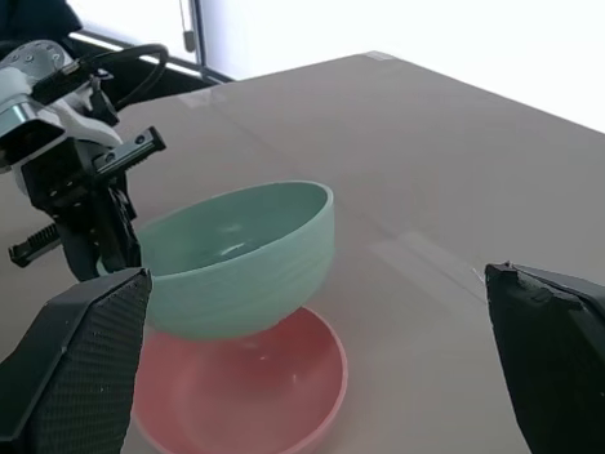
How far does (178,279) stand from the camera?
9.60 inches

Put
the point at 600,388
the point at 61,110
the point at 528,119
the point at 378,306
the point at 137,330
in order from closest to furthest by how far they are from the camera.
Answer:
the point at 600,388 → the point at 137,330 → the point at 61,110 → the point at 378,306 → the point at 528,119

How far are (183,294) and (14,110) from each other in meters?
0.125

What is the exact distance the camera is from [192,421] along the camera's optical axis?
1.025 ft

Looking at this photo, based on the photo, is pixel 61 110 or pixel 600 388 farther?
pixel 61 110

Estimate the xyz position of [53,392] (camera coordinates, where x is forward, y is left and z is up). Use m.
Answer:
(0.060, 0.030, -0.020)

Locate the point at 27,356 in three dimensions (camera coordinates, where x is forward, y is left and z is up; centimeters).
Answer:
(6.3, 3.6, -1.7)

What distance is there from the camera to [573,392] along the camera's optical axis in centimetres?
7.3

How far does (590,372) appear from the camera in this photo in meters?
0.070

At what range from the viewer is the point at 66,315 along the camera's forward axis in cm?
7.1

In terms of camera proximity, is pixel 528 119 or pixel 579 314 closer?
pixel 579 314

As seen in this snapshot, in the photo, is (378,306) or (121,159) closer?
(121,159)

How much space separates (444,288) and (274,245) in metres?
0.224

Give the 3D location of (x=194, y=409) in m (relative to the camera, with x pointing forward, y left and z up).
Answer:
(0.319, 0.069, -0.116)

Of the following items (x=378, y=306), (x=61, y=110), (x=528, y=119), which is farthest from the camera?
(x=528, y=119)

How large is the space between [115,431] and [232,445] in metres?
0.246

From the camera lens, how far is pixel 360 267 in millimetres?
450

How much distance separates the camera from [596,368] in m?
0.069

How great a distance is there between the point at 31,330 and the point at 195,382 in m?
0.282

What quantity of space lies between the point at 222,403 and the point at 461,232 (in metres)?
0.283

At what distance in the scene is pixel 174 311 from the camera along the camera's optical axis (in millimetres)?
255

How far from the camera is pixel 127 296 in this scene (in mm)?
87
